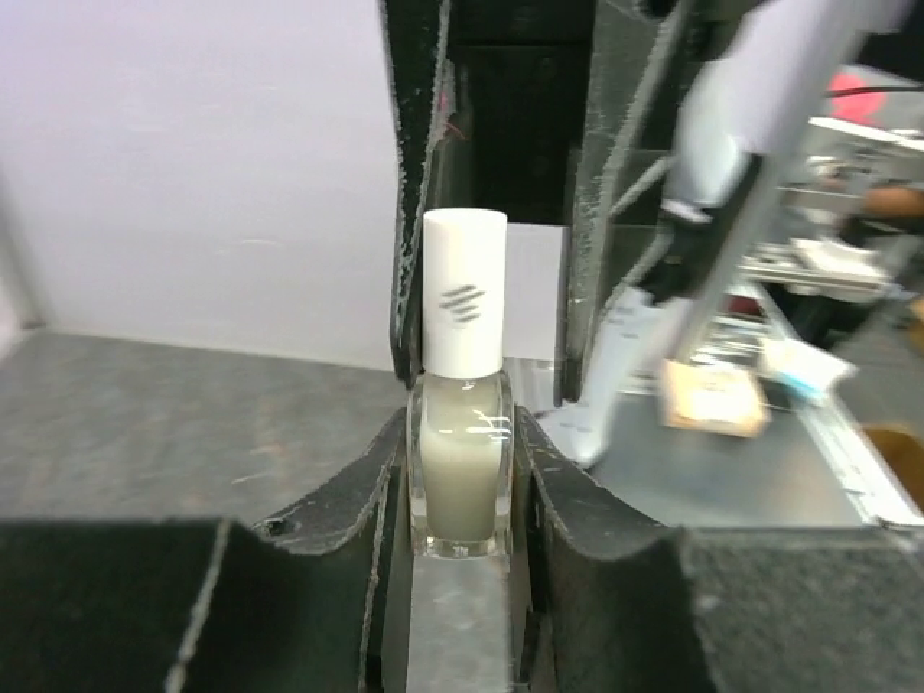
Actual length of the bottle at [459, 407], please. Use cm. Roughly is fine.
7
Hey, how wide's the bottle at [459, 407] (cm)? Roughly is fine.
2
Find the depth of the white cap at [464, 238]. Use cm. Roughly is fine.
10
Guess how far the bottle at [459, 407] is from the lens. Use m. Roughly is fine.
0.11
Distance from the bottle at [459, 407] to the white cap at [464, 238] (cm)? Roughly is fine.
3
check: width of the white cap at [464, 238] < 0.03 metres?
Yes
